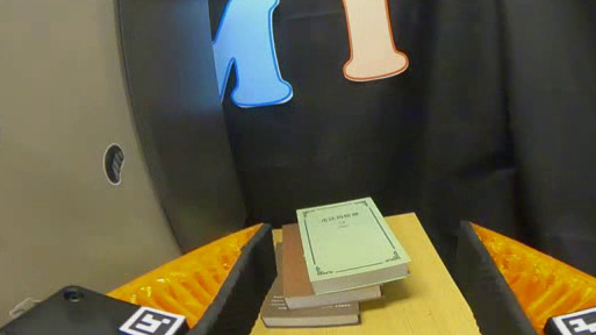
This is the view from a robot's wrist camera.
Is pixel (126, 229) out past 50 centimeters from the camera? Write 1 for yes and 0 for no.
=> 0
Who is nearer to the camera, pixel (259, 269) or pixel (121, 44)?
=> The closer one is pixel (259, 269).
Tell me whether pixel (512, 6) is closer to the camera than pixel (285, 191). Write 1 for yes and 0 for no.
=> 1
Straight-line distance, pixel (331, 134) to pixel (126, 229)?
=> Looks like 60.8 centimeters.
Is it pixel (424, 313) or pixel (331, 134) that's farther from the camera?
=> Pixel (331, 134) lies farther out.
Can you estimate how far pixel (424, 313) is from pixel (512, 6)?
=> Looks like 73.3 centimeters.
